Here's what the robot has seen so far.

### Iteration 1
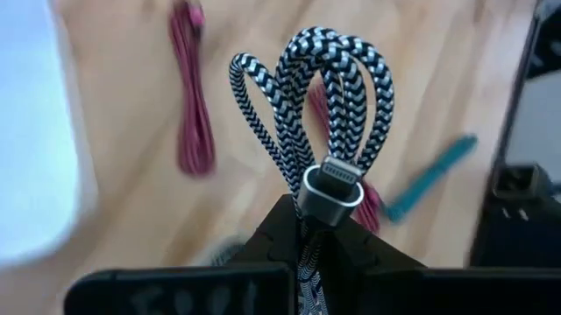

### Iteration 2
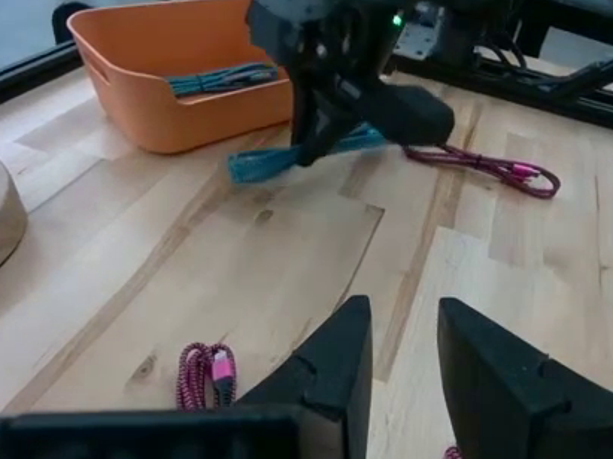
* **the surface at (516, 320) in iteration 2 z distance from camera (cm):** 31
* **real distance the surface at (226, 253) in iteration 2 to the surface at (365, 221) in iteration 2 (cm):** 11
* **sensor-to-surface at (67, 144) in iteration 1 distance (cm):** 22
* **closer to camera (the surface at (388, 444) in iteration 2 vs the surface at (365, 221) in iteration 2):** surface at (388, 444) in iteration 2
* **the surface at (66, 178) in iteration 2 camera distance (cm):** 39
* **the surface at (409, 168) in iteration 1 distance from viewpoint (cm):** 33
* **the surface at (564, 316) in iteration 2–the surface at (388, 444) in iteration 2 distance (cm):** 16
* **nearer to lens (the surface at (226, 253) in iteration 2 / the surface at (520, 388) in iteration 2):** surface at (520, 388) in iteration 2
